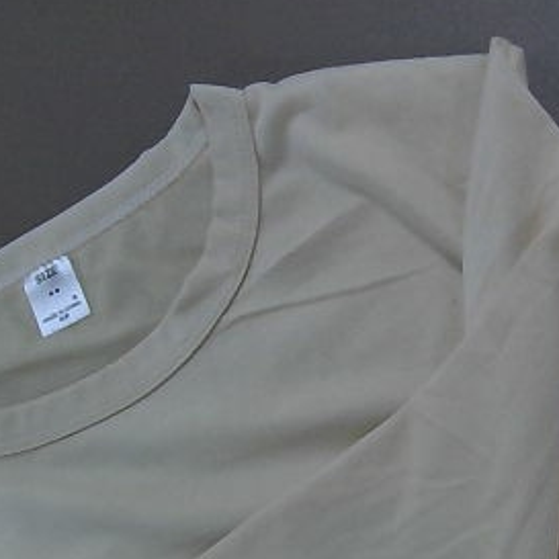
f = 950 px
A gripper closing on the neck label @ (54, 302) needs an opening of about 2.2 cm.
The distance between the lens and the neck label @ (54, 302) is 35.2 cm.
